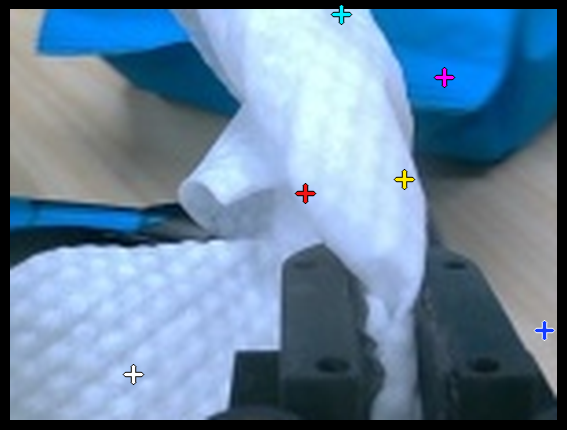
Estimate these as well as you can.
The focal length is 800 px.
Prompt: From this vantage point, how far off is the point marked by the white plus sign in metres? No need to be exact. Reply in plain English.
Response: That's 0.09 m.

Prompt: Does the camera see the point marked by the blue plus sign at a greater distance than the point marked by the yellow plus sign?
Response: yes

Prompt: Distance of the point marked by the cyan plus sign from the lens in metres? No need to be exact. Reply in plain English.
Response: 0.13 m.

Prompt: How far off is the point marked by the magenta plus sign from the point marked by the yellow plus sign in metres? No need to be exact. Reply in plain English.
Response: That's roughly 0.05 m.

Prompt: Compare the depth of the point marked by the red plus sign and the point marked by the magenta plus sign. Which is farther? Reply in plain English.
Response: The point marked by the magenta plus sign is further away.

